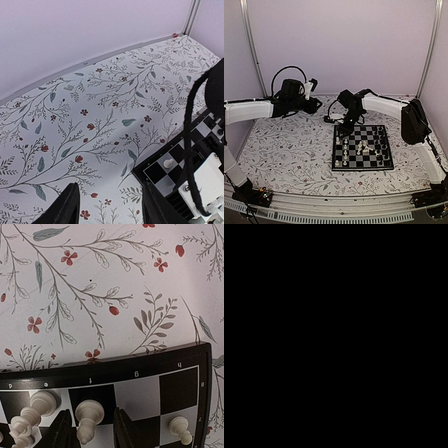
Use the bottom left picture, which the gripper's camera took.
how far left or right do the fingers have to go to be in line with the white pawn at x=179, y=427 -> Should be 2.5 inches to the right.
